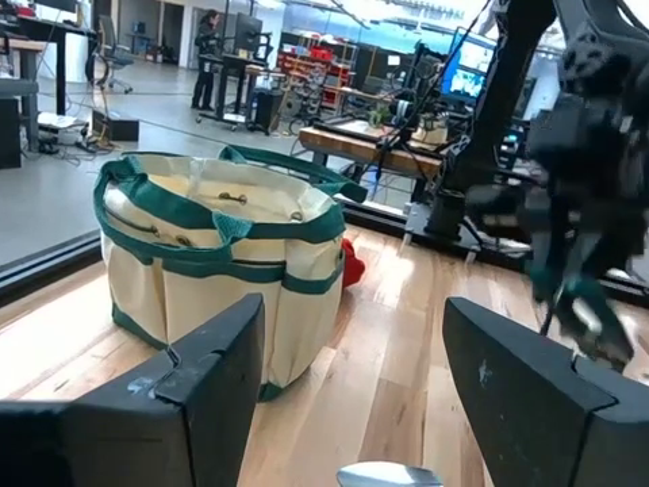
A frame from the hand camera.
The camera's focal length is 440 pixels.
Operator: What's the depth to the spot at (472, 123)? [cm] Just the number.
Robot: 66.2
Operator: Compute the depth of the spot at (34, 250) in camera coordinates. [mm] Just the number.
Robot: 2130
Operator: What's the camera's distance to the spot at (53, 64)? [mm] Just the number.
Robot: 3439
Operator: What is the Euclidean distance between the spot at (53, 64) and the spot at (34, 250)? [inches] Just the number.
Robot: 82.6
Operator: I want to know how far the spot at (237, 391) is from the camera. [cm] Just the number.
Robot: 8.2
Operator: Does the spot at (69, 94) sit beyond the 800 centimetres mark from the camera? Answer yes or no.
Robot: No.
